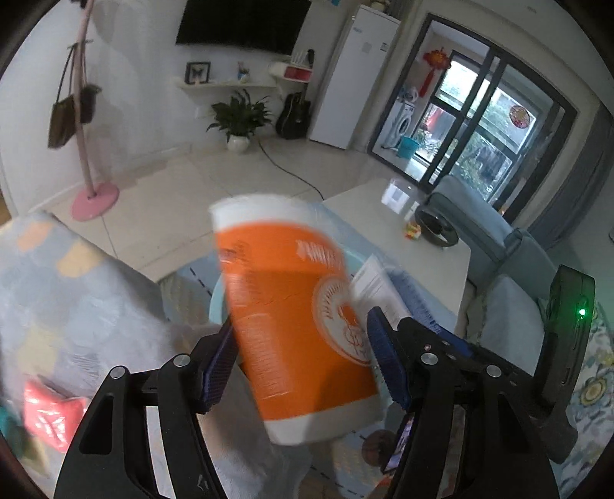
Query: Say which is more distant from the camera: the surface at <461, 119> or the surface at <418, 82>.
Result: the surface at <418, 82>
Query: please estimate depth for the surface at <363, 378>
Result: 0.1 m
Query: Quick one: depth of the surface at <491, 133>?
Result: 2.2 m
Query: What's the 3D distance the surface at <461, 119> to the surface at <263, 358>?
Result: 3.0 m
